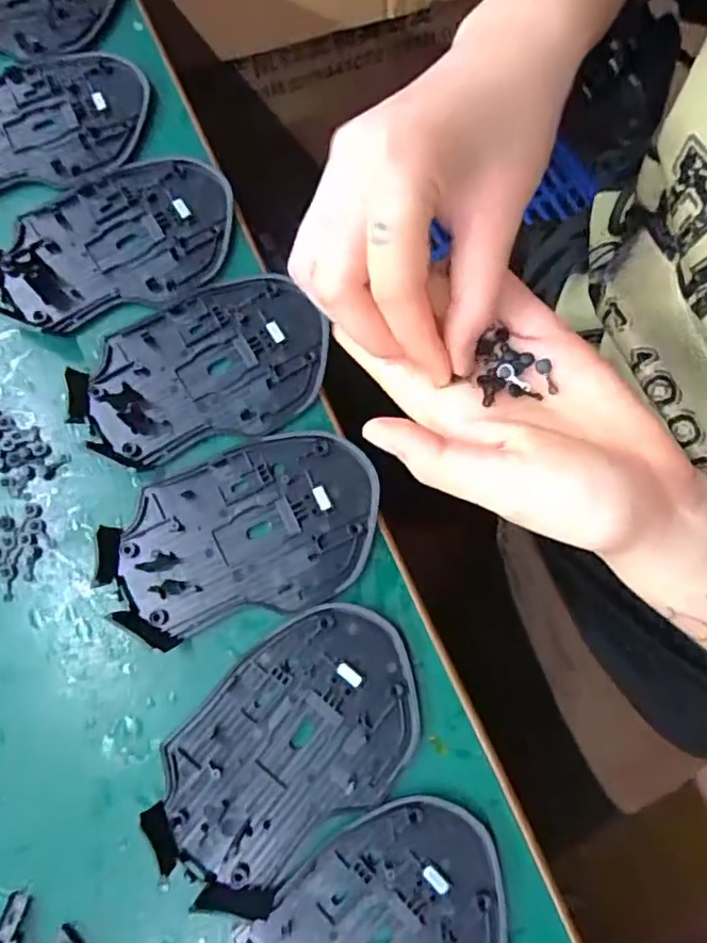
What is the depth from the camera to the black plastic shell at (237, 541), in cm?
25.6
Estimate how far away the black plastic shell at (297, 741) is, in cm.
23.9
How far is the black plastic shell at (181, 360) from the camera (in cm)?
27.5
